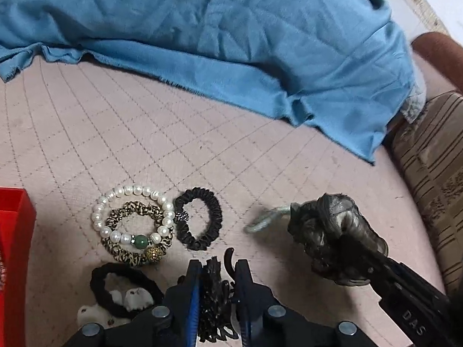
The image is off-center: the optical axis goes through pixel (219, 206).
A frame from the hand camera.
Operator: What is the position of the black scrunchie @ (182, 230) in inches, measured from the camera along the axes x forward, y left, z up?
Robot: [7.9, 1.3, -0.8]
